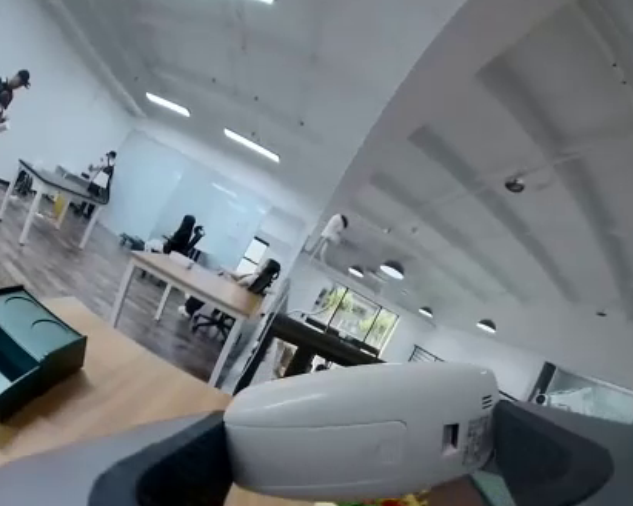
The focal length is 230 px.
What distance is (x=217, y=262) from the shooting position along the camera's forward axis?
206.01 inches

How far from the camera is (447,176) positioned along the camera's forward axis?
3.295m

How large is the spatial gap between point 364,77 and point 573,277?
16.403 feet

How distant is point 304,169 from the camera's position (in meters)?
5.794

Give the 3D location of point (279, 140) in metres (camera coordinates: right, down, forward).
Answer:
(-0.894, -2.601, 5.323)

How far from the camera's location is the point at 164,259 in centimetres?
188.1

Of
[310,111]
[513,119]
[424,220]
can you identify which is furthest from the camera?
[424,220]

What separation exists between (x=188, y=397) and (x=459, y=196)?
4.086 m

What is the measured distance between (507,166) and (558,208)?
3.131 feet

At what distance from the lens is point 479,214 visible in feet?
11.466

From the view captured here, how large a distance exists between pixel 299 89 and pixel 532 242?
4693 mm

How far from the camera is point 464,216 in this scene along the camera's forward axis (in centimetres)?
385.0

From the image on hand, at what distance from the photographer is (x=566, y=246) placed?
2.497 m

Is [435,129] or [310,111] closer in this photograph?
[435,129]

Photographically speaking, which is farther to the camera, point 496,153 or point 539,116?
point 496,153

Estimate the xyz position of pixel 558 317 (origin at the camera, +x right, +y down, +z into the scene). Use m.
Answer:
(5.985, 1.392, 3.758)

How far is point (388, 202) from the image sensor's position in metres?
4.905

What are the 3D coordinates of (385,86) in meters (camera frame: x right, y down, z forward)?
(0.782, -2.145, 2.625)

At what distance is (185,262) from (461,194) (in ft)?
12.979

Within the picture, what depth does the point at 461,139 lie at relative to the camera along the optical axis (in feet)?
8.341

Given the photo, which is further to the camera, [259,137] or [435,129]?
[259,137]

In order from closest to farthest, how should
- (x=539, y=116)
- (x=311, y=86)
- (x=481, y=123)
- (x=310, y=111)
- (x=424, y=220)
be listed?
1. (x=539, y=116)
2. (x=481, y=123)
3. (x=311, y=86)
4. (x=310, y=111)
5. (x=424, y=220)

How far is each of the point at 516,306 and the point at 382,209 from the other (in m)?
4.657
